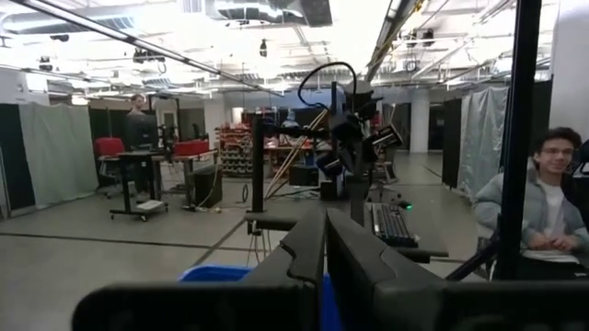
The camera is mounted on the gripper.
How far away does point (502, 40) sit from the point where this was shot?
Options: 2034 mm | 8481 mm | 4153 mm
4153 mm

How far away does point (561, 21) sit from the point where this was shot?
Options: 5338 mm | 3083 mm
3083 mm

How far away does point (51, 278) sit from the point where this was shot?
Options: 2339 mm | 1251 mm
2339 mm

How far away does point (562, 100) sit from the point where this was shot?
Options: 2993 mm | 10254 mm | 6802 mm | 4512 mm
2993 mm

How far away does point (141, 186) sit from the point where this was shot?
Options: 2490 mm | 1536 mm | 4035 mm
4035 mm

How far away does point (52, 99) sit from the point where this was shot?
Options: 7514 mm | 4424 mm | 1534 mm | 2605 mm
4424 mm

